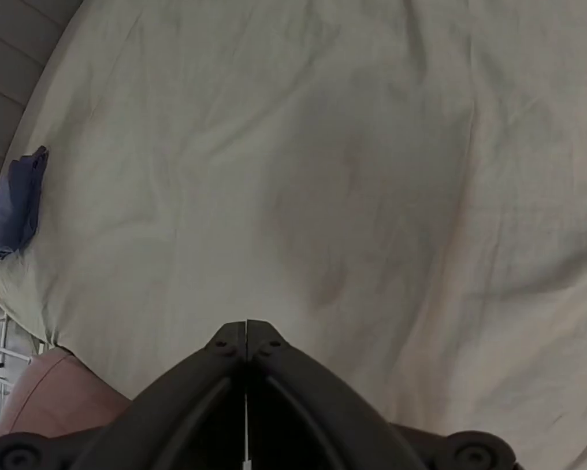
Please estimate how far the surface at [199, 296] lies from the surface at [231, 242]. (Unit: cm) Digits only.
4.9

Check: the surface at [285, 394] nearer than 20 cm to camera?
yes

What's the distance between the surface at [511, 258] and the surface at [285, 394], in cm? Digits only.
15.3

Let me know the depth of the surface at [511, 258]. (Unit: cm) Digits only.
16.2

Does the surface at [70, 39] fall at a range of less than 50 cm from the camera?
no

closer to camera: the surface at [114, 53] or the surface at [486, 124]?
surface at [486, 124]

